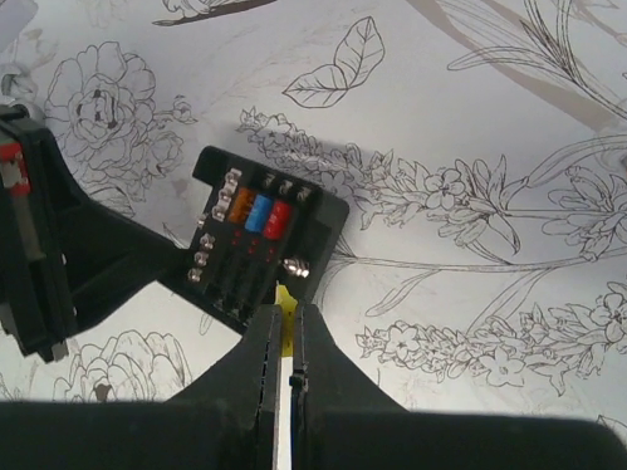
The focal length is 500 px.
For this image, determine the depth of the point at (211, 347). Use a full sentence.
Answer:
The point at (211, 347) is at a depth of 308 millimetres.
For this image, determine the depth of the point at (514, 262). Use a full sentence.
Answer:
The point at (514, 262) is at a depth of 253 millimetres.
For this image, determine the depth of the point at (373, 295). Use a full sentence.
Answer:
The point at (373, 295) is at a depth of 275 millimetres.
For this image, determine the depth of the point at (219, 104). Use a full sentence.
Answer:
The point at (219, 104) is at a depth of 321 millimetres.
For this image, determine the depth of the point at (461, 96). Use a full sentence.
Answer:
The point at (461, 96) is at a depth of 269 millimetres.
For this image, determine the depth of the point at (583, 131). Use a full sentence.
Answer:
The point at (583, 131) is at a depth of 247 millimetres.
